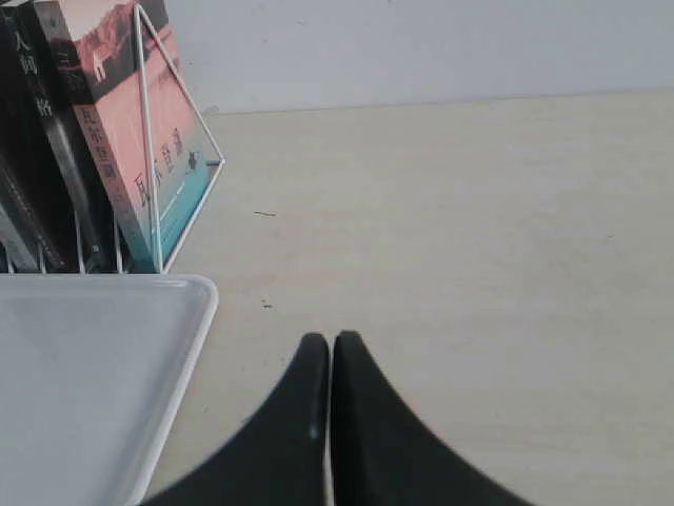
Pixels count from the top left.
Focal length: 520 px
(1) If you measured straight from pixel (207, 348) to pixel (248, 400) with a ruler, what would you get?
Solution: Straight line: 5.5 cm.
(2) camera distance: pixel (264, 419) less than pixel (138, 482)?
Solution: Yes.
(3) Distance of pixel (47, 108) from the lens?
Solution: About 33.8 cm from the camera.
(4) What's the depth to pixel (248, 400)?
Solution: 32.1 cm.
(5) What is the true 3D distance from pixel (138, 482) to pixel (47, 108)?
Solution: Somewhere around 23.5 cm.
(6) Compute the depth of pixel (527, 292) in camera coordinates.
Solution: It's about 37.8 cm away.
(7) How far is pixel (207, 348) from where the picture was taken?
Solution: Pixel (207, 348) sits about 35.7 cm away.
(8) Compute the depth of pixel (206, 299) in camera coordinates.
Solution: Depth: 38.7 cm.
